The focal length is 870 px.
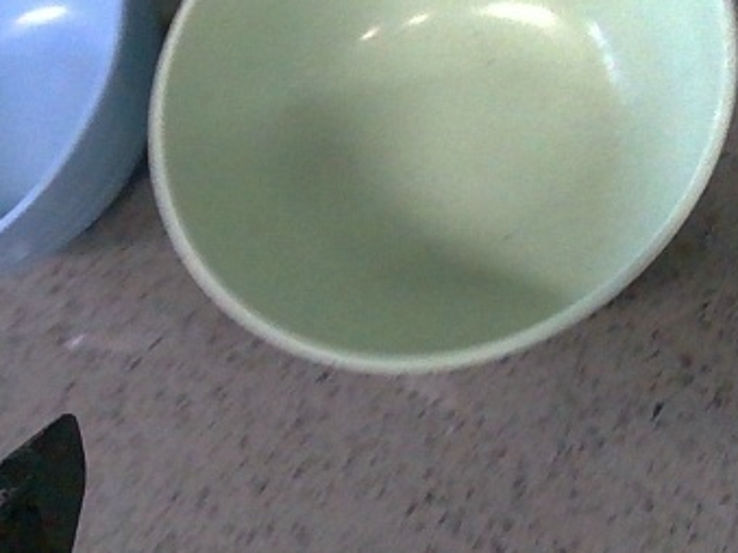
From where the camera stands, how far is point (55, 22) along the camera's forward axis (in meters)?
0.291

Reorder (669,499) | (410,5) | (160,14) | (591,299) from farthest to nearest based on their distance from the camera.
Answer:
1. (160,14)
2. (410,5)
3. (669,499)
4. (591,299)

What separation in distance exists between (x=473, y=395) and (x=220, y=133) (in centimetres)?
9.3

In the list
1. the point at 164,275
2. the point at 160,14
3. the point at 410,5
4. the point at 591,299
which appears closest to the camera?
the point at 591,299

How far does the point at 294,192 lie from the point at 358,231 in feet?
0.070

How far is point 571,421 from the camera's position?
0.216 metres

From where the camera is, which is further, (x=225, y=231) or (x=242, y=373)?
(x=242, y=373)

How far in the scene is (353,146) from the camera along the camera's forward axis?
9.79 inches

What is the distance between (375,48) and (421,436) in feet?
0.354

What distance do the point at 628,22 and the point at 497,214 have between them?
0.059 meters

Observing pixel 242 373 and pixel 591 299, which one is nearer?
pixel 591 299

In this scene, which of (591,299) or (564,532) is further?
(564,532)

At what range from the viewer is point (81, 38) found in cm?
28.9

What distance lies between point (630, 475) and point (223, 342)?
11.7 centimetres

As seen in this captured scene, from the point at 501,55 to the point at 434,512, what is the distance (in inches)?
4.85

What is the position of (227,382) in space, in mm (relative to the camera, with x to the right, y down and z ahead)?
(-41, 30, 249)

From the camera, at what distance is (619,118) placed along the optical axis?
0.729 ft

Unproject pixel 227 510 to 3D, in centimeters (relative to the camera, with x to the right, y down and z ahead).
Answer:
(-3.9, 6.4, 24.0)

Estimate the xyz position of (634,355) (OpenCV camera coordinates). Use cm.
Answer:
(6.5, 1.9, 21.4)

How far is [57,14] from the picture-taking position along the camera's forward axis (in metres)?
0.290

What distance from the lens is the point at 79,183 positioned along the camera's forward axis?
227mm

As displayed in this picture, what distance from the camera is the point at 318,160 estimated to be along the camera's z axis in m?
0.246

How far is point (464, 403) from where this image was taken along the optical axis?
22.5 cm
